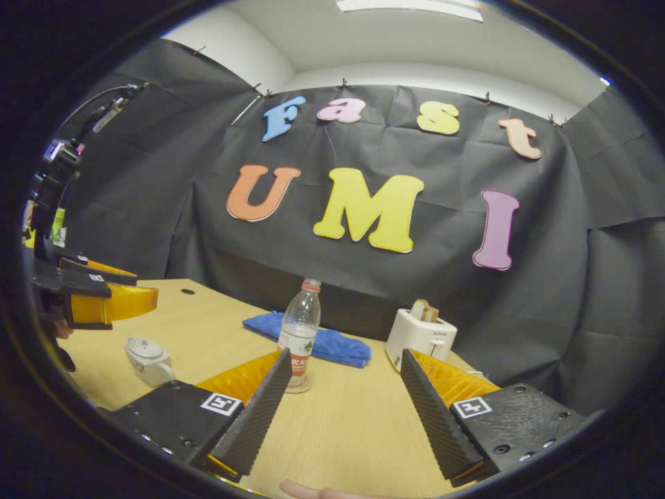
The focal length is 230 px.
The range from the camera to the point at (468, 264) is 623 mm.
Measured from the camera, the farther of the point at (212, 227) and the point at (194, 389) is the point at (212, 227).
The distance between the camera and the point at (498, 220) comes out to 598 mm.
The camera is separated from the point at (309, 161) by 925 mm.
